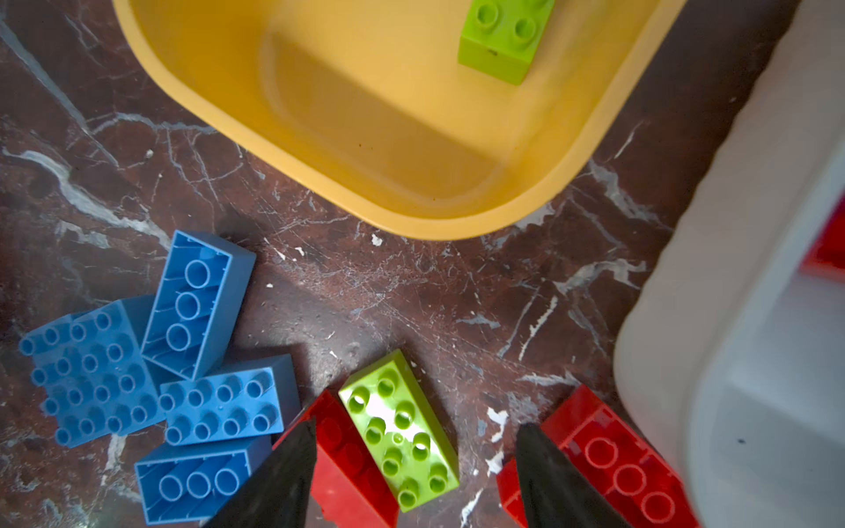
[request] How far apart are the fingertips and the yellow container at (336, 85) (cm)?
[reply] 15.0 cm
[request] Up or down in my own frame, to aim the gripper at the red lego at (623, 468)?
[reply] down
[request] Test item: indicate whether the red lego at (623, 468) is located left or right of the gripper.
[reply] right
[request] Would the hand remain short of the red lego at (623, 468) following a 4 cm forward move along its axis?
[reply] no
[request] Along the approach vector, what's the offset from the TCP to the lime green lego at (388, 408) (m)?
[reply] 0.037 m
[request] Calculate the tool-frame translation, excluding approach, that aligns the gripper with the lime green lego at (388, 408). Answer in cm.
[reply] left: 0.9 cm / down: 3.3 cm
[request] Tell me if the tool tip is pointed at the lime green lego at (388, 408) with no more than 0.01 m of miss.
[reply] no
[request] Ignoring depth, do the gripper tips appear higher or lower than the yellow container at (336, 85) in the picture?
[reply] lower
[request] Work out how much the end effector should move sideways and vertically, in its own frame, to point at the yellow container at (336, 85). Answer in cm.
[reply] left: 3.5 cm / up: 9.6 cm
